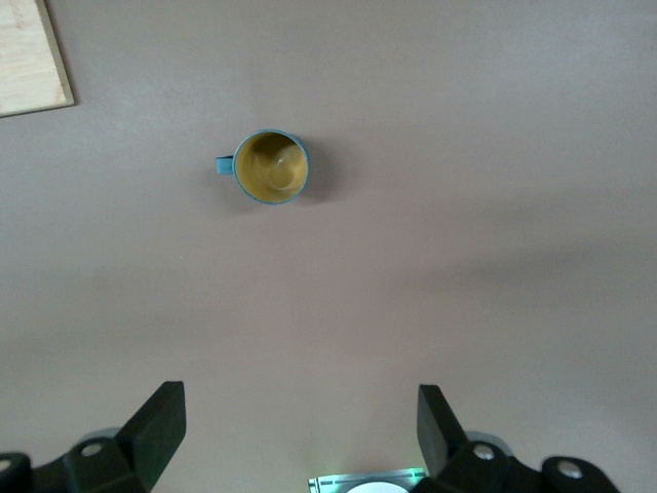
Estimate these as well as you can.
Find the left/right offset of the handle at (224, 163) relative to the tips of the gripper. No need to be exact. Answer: Roughly 11 cm to the left.
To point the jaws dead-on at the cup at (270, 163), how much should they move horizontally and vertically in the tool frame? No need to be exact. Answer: Shift 7 cm to the left and 13 cm up.
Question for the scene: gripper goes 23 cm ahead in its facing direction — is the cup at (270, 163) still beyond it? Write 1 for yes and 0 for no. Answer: 1
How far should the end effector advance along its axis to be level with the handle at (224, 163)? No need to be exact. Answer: About 30 cm along the axis.
